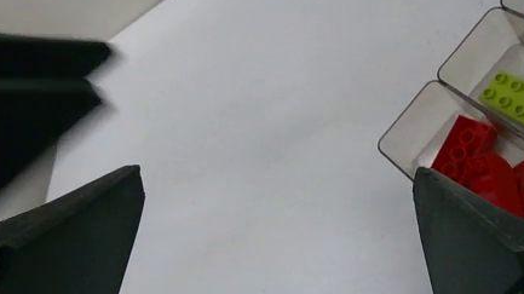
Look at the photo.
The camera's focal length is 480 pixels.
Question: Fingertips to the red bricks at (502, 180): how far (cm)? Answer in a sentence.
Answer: The distance from the fingertips to the red bricks at (502, 180) is 27.1 cm.

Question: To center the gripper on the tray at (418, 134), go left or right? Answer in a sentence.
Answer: Relative to my fingers, the tray at (418, 134) is on my right.

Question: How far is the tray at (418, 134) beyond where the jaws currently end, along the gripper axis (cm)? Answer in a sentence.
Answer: Moving straight along its axis, the tool tip reaches the level of the tray at (418, 134) after 18.6 cm.

